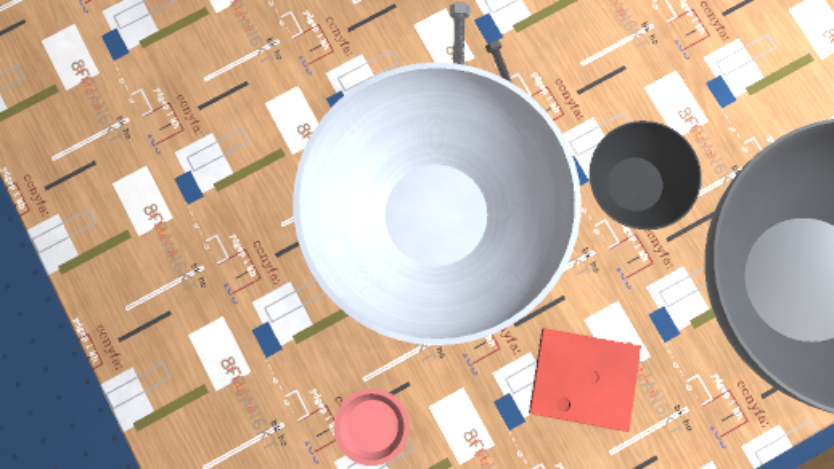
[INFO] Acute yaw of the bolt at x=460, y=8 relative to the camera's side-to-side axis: 88 degrees
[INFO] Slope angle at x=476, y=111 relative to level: 46 degrees
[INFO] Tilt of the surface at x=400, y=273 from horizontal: 36 degrees
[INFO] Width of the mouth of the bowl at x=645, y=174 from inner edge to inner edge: 8.9 centimeters
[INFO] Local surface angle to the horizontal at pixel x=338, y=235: 44 degrees
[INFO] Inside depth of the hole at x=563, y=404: 0.8 centimeters
